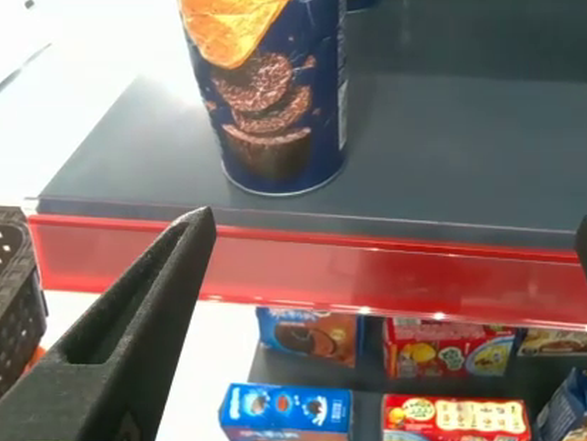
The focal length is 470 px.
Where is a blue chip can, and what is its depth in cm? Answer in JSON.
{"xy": [266, 84], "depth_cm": 18.3}
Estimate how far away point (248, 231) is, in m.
0.21
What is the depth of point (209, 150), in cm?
24.9
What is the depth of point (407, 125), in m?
0.26
